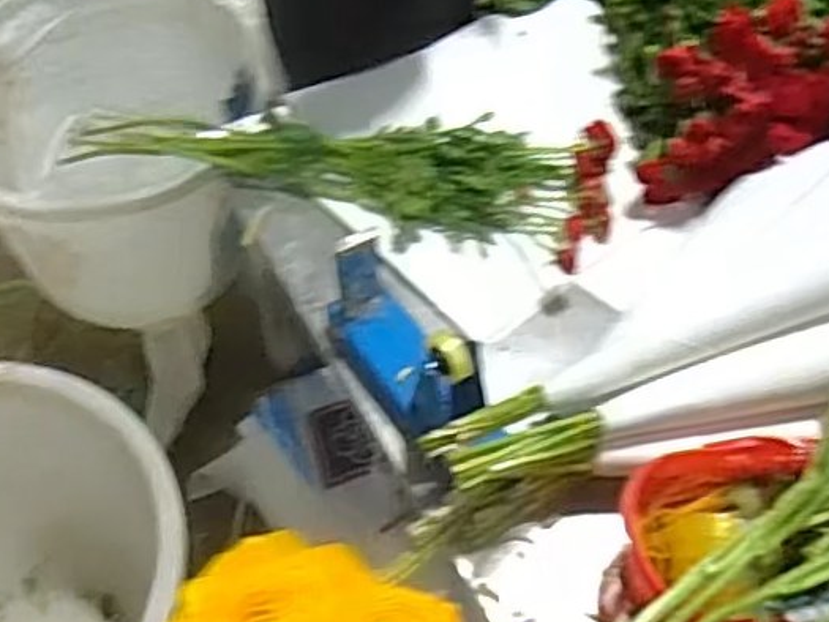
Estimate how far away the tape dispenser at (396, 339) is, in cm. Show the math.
Edges: (337, 248), (468, 414)
Physical size ≈ 18.1 cm
Size in pixels = sqrt((468 - 337)^2 + (414 - 248)^2) = 211 px
Focal length ≈ 980 px
Distance = focal length * physical size / size in pixels = 980 * 18.1 / 211 = 84.1 cm
